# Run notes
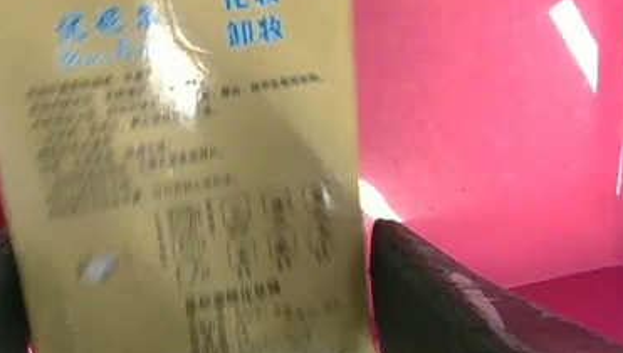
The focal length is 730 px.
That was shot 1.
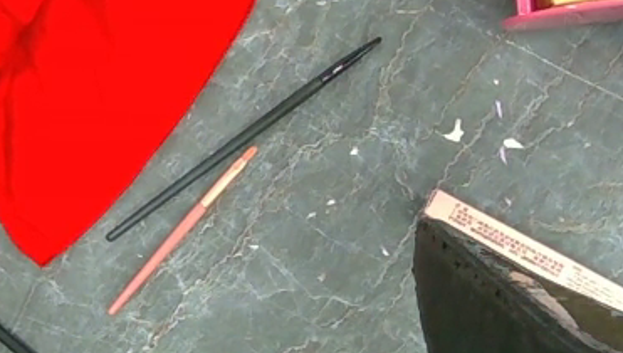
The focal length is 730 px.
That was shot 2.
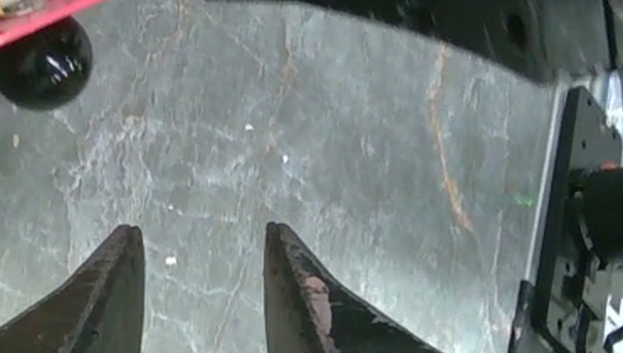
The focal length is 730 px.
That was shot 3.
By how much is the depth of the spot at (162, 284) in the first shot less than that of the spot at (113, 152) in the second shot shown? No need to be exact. 22 cm
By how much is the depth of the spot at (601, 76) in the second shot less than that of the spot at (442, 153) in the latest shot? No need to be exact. 8 cm
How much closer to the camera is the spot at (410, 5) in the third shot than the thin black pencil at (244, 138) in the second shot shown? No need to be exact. 18 cm
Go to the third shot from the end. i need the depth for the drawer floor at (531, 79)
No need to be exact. Around 18 cm
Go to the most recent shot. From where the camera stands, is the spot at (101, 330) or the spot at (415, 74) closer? The spot at (101, 330)
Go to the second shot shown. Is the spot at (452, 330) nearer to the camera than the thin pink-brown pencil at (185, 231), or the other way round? The spot at (452, 330)
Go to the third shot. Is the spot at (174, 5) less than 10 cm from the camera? No
